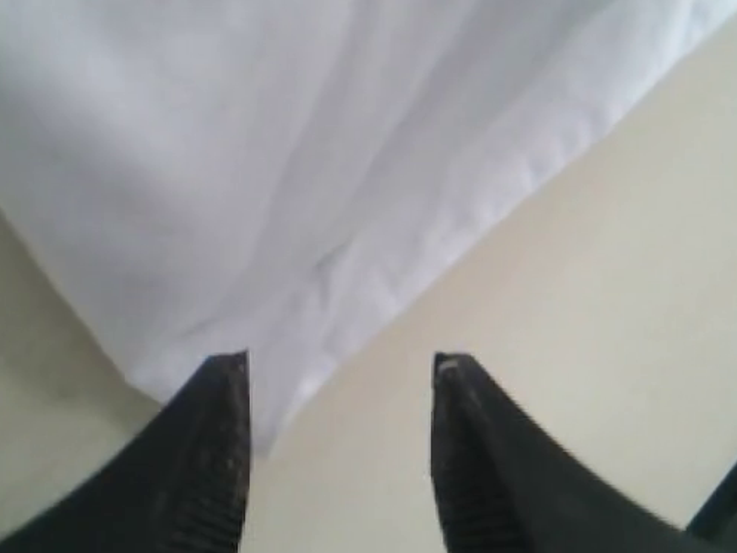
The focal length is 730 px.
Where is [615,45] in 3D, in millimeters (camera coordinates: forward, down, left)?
(199, -63, -67)

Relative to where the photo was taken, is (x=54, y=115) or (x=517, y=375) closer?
(x=54, y=115)

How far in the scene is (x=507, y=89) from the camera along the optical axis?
0.599ft

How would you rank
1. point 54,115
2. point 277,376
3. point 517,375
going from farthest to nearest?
point 517,375
point 277,376
point 54,115

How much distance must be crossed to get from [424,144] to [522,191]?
0.121 feet

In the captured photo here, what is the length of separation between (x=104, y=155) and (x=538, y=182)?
0.379 ft

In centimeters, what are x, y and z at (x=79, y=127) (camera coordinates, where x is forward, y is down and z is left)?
(12.8, -2.7, 5.2)

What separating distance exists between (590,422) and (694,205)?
0.078 meters

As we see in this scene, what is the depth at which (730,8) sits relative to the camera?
0.738ft

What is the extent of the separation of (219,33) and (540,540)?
108mm

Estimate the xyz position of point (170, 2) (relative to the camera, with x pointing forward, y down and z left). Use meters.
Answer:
(0.132, -0.051, 0.037)

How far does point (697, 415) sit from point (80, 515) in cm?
24.8

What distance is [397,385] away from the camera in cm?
18.9

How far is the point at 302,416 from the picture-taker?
17.4cm

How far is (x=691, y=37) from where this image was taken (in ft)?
0.713

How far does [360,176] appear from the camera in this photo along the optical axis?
6.50 inches

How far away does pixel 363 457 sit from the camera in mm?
188

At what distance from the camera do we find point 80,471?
5.76 inches

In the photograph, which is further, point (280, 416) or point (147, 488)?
point (280, 416)

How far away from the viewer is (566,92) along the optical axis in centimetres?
19.4

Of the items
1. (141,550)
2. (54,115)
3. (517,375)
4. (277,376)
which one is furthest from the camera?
(517,375)

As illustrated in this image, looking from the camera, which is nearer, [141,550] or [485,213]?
[141,550]
